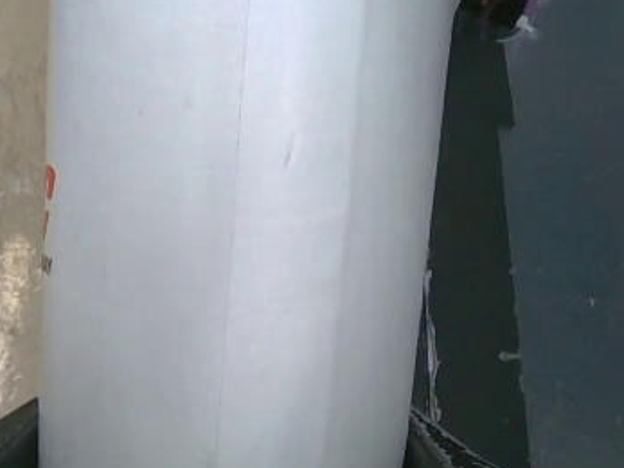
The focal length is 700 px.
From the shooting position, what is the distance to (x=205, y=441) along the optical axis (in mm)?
89

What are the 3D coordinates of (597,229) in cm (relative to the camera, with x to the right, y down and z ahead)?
(16.3, -0.2, 41.4)

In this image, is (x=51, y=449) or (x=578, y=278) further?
(x=578, y=278)

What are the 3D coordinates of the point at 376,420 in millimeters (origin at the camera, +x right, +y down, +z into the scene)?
(9, 27, 100)

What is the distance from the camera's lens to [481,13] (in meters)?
0.472

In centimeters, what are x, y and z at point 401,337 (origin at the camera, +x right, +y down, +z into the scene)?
(1.3, 1.5, 10.4)

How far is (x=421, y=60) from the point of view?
0.330ft

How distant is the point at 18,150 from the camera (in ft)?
1.132

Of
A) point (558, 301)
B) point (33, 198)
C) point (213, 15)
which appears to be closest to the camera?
point (213, 15)

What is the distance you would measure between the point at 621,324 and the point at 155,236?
0.356 meters

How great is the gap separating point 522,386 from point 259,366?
0.293 meters

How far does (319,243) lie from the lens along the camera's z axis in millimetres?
91

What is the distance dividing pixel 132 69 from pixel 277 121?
0.065ft

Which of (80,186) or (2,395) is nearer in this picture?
(80,186)

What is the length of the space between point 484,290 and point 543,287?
36 millimetres

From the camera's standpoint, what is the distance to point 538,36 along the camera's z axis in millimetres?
475

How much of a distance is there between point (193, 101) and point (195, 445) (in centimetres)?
4.4

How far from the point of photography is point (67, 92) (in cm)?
9.6

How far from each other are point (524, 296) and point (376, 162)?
30.5cm

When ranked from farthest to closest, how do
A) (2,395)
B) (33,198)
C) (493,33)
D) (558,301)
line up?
(493,33), (558,301), (33,198), (2,395)

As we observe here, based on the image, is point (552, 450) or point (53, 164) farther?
point (552, 450)

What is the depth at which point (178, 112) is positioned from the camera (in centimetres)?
8.8

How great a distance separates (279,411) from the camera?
0.296 feet
